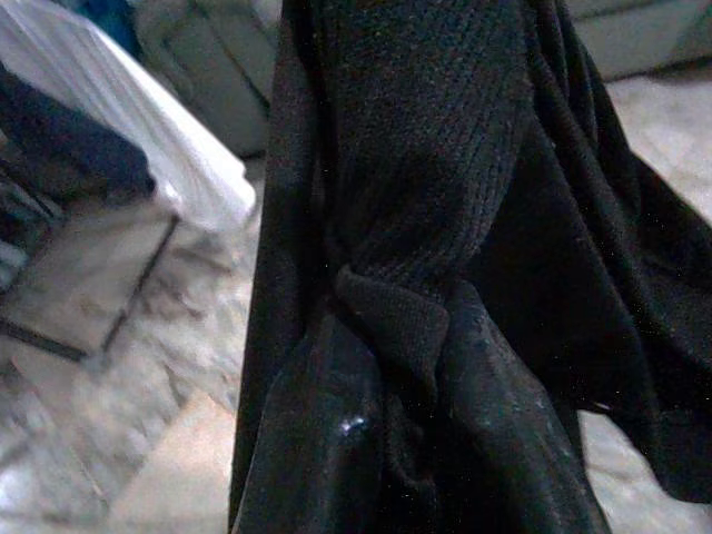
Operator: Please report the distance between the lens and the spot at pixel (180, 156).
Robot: about 0.951 metres
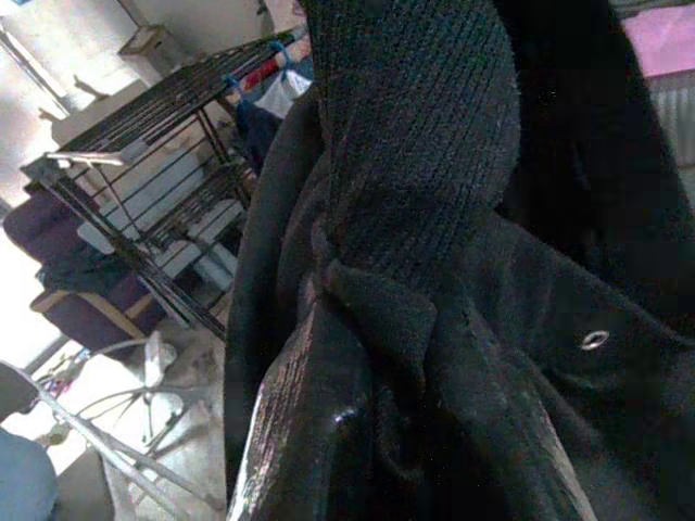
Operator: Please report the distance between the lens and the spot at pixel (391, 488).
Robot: about 0.063 metres
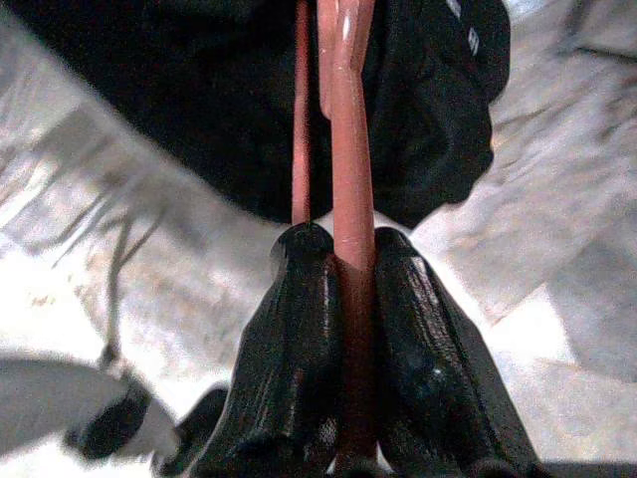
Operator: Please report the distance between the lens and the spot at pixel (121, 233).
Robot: about 1.019 metres
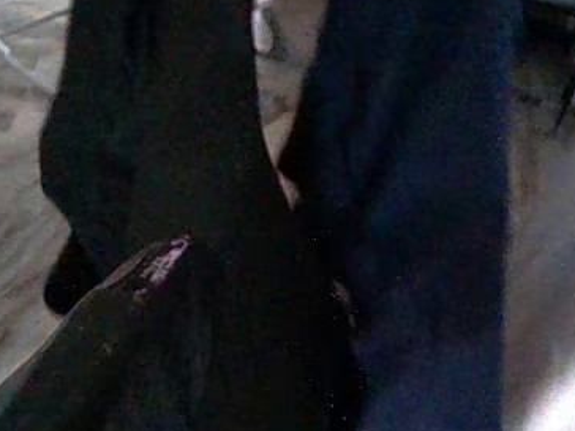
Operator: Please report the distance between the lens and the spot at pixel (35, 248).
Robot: about 1.043 metres
